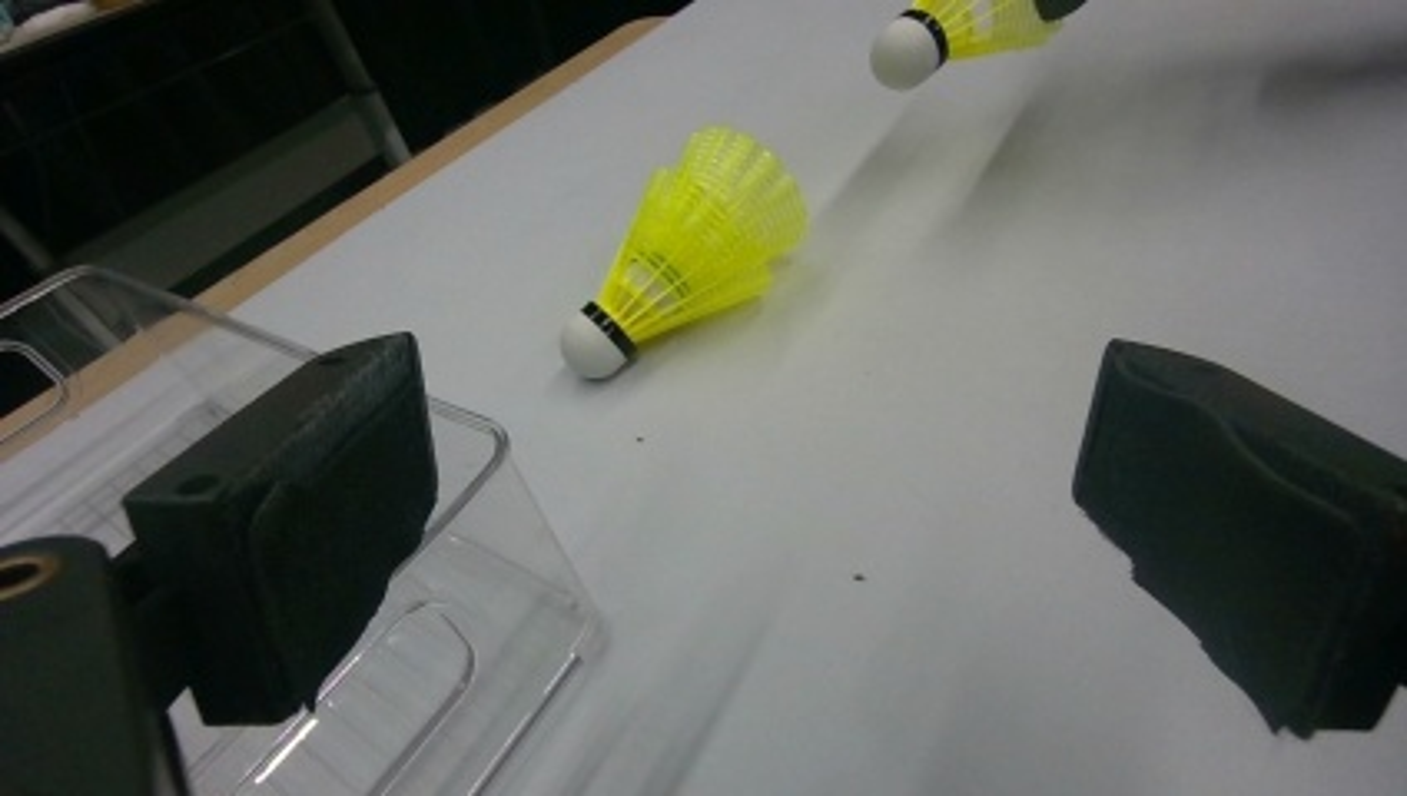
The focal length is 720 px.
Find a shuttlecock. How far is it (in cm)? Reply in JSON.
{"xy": [721, 217], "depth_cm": 28.2}
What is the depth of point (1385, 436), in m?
0.198
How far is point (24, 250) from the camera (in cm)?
128.1
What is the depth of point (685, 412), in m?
0.264
